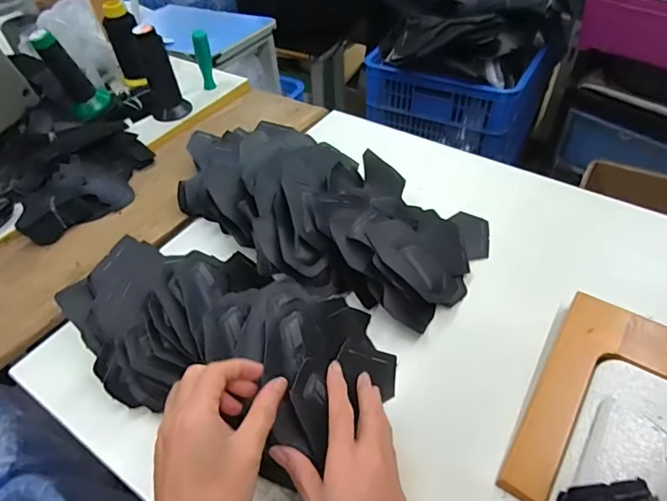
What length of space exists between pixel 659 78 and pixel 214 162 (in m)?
1.251

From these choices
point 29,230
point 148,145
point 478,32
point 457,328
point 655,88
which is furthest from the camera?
point 655,88

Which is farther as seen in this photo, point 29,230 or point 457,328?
point 29,230

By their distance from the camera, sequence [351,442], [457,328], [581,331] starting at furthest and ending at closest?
[457,328] > [581,331] > [351,442]

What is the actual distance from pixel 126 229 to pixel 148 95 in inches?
11.39

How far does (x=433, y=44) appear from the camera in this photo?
3.703ft

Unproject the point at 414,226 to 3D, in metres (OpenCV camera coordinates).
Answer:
(0.085, -0.025, 0.482)

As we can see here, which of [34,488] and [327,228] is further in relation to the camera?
[34,488]

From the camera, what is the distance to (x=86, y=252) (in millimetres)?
532

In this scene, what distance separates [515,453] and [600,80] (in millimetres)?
1342

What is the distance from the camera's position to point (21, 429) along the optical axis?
579mm

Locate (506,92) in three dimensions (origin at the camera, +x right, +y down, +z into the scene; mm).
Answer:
(433, -396, 1152)

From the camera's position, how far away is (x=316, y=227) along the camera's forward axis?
1.485ft

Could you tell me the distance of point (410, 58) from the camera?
1.149 meters

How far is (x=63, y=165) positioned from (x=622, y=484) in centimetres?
69.7

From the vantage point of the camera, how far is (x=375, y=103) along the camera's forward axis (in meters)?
1.396

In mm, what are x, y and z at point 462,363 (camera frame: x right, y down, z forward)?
(116, 102, 416)

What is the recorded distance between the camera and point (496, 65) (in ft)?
3.906

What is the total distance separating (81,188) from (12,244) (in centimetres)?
10.4

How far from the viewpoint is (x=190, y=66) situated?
86.6 centimetres

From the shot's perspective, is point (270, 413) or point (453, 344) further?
point (453, 344)

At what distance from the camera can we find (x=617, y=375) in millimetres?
371

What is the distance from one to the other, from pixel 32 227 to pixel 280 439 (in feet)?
1.359
